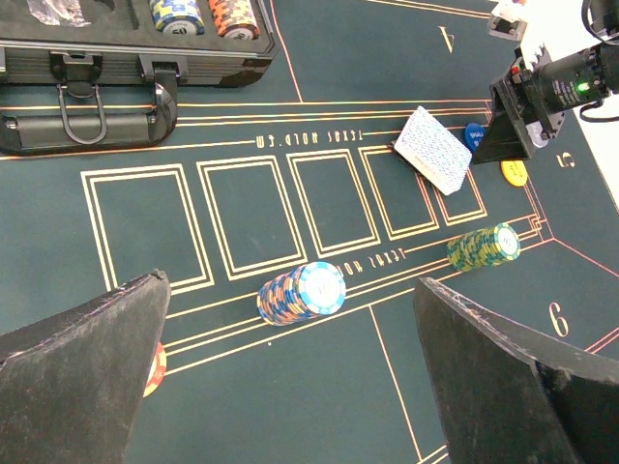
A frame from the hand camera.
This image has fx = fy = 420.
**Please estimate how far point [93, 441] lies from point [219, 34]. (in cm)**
33.4 cm

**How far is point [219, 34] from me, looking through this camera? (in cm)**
35.2 cm

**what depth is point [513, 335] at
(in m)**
0.092 m

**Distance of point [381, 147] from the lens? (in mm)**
479 mm

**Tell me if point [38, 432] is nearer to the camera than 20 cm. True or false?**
true

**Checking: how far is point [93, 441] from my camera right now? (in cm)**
9.9 cm

